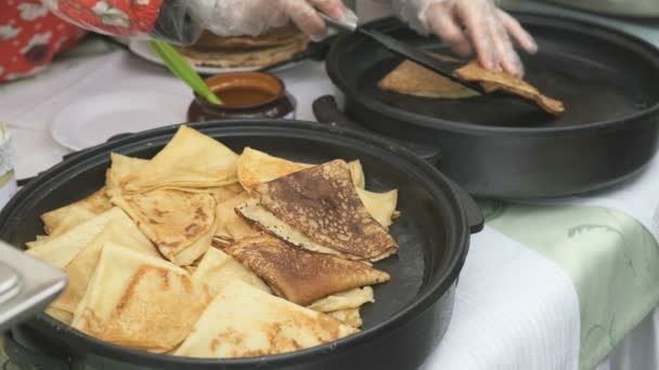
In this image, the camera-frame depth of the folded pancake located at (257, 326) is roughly 82 cm.
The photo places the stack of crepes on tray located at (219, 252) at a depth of 90 cm.
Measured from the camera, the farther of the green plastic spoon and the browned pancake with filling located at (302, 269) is the green plastic spoon.
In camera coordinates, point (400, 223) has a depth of 98 cm.
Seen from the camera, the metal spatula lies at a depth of 112 cm.
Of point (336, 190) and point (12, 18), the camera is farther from point (12, 18).
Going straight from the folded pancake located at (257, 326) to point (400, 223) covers 20 cm.
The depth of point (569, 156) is 101 cm.
